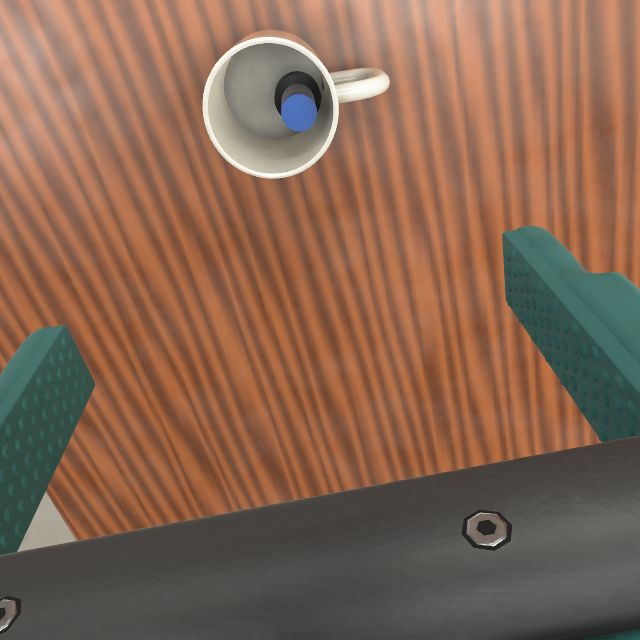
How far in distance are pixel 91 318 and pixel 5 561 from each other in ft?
1.55

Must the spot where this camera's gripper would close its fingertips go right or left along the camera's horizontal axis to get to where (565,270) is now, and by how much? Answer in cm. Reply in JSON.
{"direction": "right", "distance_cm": 5.9}

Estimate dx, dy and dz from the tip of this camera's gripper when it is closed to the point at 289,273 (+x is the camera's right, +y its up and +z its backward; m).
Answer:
(-0.018, 0.037, -0.347)

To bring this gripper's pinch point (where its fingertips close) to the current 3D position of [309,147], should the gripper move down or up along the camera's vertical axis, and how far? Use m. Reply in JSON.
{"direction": "up", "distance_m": 0.111}

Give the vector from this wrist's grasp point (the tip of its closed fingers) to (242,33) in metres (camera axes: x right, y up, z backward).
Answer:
(-0.045, 0.195, -0.254)

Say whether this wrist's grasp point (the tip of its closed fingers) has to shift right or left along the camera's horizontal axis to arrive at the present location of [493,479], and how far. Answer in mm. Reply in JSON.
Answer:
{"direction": "right", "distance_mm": 27}

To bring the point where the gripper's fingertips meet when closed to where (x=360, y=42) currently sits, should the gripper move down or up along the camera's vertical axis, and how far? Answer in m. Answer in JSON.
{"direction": "up", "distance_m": 0.192}

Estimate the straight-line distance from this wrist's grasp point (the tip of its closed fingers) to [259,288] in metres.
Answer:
0.36

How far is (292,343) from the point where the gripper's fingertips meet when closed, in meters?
0.38

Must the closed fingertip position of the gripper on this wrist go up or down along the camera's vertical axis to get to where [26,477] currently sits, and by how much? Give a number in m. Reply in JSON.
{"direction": "down", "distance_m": 0.034}

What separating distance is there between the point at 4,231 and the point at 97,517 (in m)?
0.33

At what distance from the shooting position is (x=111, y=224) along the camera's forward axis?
470 millimetres

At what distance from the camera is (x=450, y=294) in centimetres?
51.8

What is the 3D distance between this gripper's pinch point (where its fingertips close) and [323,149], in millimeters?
232

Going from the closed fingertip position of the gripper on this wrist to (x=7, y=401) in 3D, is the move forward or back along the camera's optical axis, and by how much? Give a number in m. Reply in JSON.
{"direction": "back", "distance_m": 0.029}

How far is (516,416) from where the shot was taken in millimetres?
591

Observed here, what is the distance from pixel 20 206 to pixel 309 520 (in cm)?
47.2

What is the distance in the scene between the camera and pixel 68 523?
2.088 ft

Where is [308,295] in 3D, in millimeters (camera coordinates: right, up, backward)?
(-10, 21, -511)

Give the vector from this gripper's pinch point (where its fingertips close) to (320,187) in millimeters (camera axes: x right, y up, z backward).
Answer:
(9, 102, -311)
